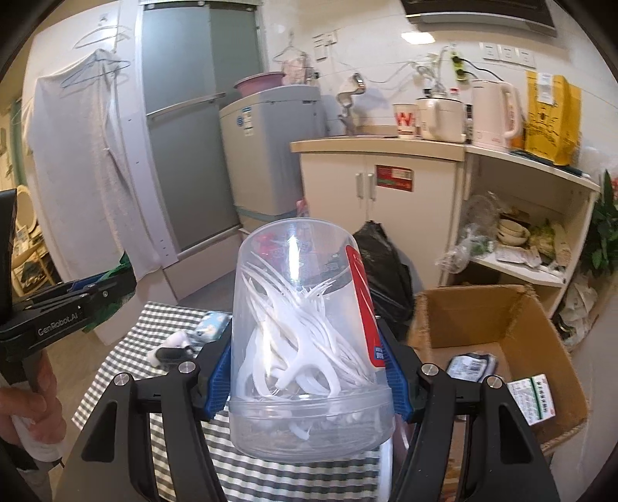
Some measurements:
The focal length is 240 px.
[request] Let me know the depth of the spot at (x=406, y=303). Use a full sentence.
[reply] The spot at (x=406, y=303) appears at a camera distance of 79.8 centimetres.
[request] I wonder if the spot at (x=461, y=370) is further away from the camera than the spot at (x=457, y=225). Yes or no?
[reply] No
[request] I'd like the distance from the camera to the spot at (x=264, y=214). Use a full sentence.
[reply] The camera sees the spot at (x=264, y=214) at a depth of 124.3 centimetres.
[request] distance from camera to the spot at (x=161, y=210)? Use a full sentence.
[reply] The camera sees the spot at (x=161, y=210) at a depth of 117.0 centimetres.
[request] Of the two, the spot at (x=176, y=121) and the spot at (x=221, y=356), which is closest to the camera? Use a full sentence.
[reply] Comparing the spot at (x=176, y=121) and the spot at (x=221, y=356), the smaller distance from the camera belongs to the spot at (x=221, y=356).
